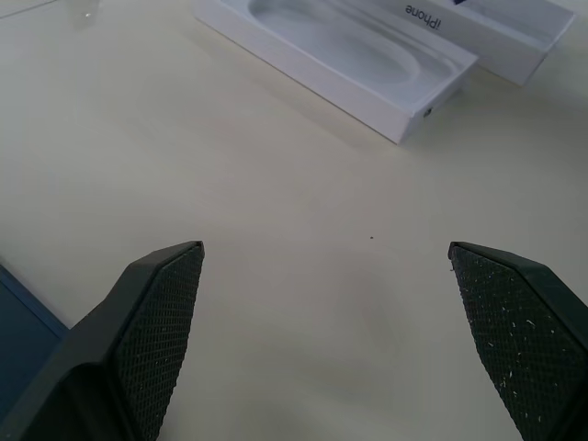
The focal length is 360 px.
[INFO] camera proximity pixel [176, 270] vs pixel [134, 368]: Pixel [134, 368]
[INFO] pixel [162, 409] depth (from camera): 0.071 metres
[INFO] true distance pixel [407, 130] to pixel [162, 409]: 0.206 metres
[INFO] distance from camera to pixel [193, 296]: 0.095 metres
